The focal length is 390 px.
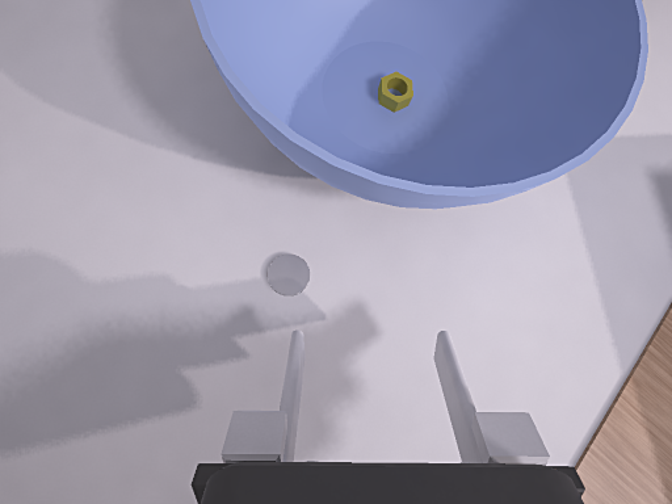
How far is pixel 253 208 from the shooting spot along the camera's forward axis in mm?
181

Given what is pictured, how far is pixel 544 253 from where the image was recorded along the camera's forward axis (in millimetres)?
195

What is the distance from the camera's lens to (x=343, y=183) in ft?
0.417

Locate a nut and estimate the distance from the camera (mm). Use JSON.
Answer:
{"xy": [398, 85], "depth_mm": 201}

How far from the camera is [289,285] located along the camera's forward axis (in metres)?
0.172

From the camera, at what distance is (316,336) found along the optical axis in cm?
17.0

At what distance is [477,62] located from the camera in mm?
206

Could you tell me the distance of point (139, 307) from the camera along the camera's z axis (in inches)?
6.45

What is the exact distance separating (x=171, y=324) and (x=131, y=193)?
6.3cm

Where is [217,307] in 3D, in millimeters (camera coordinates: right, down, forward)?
(-52, 24, 168)

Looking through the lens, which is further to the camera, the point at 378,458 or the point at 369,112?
the point at 369,112

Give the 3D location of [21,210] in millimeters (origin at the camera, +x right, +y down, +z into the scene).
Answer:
(-136, -18, 168)

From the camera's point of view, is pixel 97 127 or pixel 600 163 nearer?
pixel 97 127

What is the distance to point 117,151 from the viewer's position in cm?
18.0

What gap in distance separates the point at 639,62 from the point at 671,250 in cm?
11.5

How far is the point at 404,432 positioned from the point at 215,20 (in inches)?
7.08

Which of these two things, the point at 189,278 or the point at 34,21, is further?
the point at 34,21

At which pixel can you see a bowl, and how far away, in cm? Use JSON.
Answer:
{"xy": [465, 72], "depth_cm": 20.8}

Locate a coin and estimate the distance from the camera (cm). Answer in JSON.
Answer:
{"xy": [288, 274], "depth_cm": 17.3}

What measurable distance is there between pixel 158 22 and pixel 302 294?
160 millimetres
